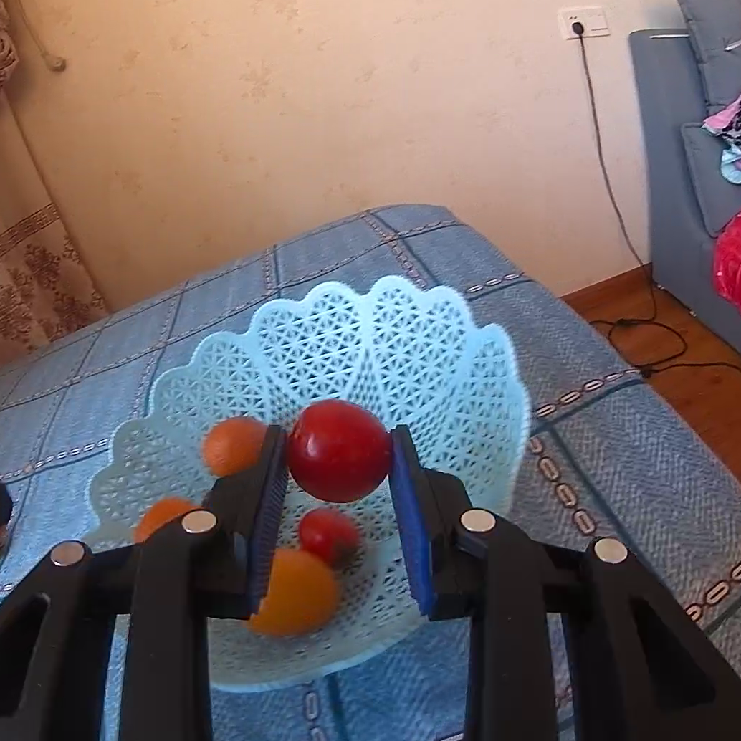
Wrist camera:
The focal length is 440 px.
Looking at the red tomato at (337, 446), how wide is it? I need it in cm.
2.8 centimetres
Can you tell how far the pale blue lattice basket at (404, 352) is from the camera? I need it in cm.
23.4 centimetres
